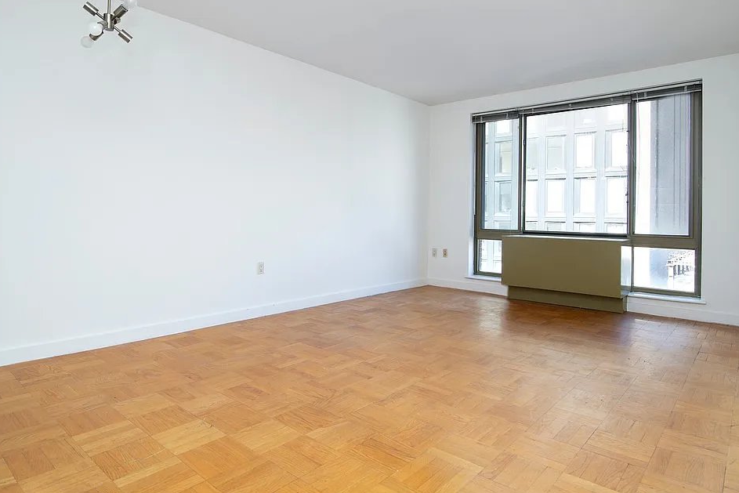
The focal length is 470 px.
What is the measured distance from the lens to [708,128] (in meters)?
4.58

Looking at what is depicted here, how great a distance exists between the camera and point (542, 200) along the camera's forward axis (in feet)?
19.4

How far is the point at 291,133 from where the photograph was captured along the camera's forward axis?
4836mm

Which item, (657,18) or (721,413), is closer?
(721,413)

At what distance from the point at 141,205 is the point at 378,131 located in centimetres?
317

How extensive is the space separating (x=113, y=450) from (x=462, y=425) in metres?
1.55

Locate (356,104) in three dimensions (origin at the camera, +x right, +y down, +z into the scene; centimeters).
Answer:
(-16, -171, 560)

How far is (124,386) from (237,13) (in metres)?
2.86

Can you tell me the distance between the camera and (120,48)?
347cm

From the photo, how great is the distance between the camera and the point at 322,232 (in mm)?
5222

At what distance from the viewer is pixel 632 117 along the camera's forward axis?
201 inches

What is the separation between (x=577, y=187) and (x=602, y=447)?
4.10 metres

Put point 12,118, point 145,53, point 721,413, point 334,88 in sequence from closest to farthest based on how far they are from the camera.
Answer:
point 721,413
point 12,118
point 145,53
point 334,88

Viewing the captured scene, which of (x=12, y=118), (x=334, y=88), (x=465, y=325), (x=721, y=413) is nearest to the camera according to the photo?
(x=721, y=413)

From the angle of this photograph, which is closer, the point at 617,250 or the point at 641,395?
the point at 641,395

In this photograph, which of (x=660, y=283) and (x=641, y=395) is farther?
(x=660, y=283)

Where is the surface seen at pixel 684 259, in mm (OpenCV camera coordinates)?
(3249, 124, 4941)

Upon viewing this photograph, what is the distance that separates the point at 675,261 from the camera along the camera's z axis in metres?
5.00

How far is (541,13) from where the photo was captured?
361 centimetres

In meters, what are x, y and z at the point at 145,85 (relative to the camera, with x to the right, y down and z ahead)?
(-1.77, -1.28, 3.64)

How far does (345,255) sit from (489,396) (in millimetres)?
3136

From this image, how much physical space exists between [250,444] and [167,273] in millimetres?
2225

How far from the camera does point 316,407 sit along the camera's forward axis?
2472 millimetres
